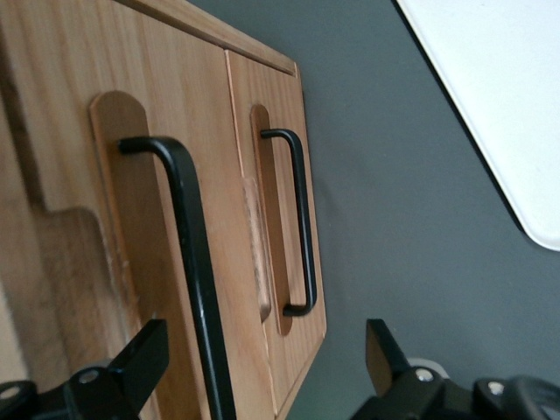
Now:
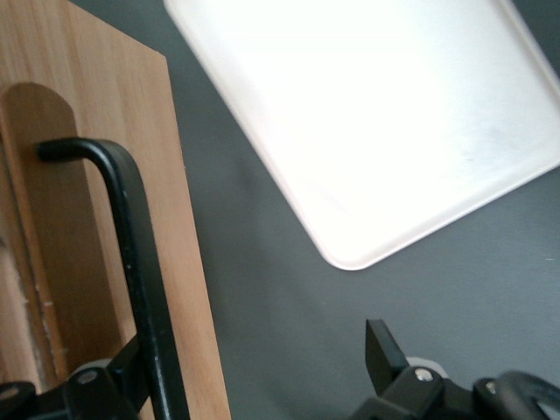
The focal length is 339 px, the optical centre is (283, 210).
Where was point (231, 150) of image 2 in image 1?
[426, 111]
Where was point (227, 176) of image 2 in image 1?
[418, 139]
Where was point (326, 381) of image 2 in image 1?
[507, 367]
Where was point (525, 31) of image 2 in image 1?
out of view
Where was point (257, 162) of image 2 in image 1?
[458, 124]
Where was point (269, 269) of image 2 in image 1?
[455, 244]
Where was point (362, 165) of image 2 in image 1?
out of view
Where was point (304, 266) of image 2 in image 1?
[499, 243]
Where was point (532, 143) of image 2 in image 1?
out of view
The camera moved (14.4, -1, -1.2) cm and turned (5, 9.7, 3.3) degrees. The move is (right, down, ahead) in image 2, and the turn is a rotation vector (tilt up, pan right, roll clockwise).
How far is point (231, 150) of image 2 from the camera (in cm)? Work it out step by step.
Same point in image 1: (426, 111)
Lens distortion: small
With the camera's turn undone = (426, 111) rotated by (-5, -9.7, -3.3) degrees = (356, 141)
Shift in x = 356 - 231 = 125 px
Pixels from centre = 356 - 283 = 73 px
Depth = (focal length × move right - pixels from centre × move ahead) / shift = (339 × 14.4 - 73 × (-1.2)) / 125 = (4881.6 - (-87.6)) / 125 = 4969.2 / 125 = 39.8 cm
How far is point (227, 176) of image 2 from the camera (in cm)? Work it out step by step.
Same point in image 1: (418, 139)
Lens distortion: small
With the camera's turn undone = (418, 139) rotated by (-5, -9.7, -3.3) degrees = (351, 167)
Shift in x = 351 - 227 = 124 px
Pixels from centre = 351 - 283 = 68 px
Depth = (focal length × move right - pixels from centre × move ahead) / shift = (339 × 14.4 - 68 × (-1.2)) / 124 = (4881.6 - (-81.6)) / 124 = 4963.2 / 124 = 40.0 cm
